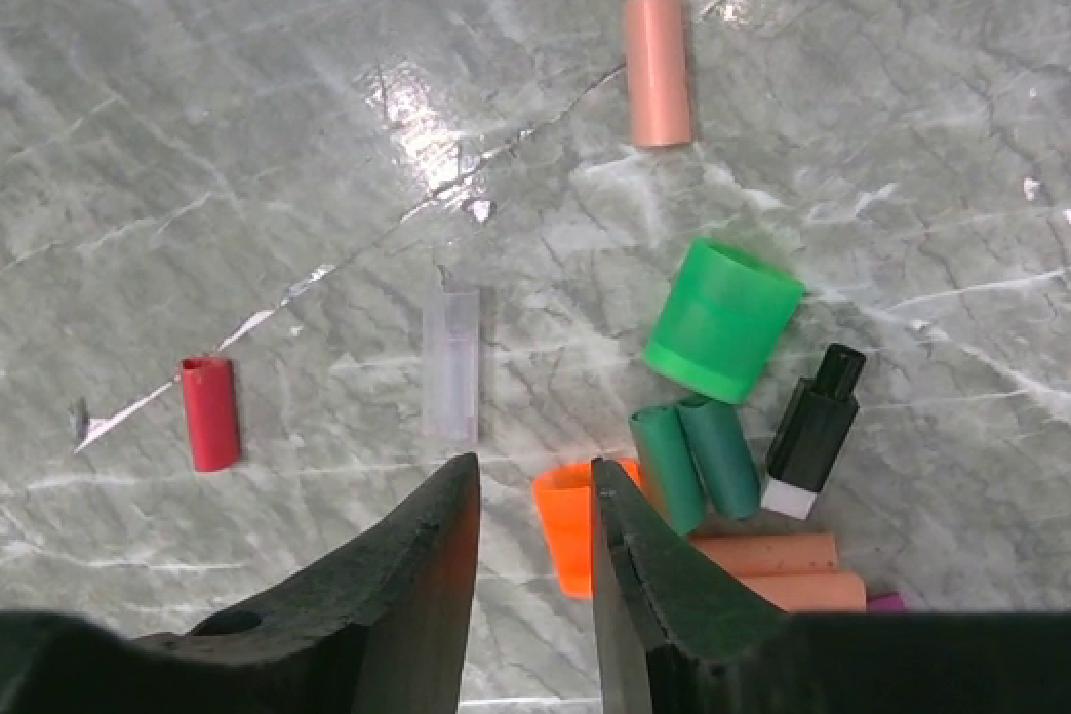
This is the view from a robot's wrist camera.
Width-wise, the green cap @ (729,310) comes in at 1.0 in.
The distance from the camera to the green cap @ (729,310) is 6.9 in.
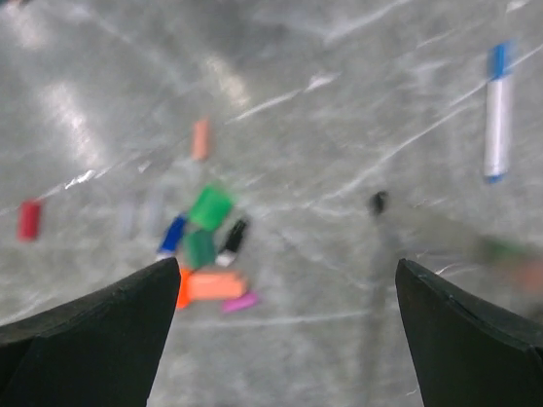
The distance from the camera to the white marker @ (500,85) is 13.7 in.
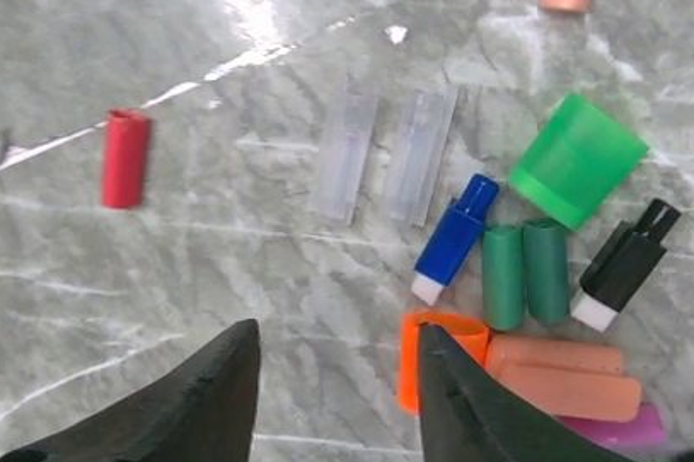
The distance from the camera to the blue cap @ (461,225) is 7.7 in.
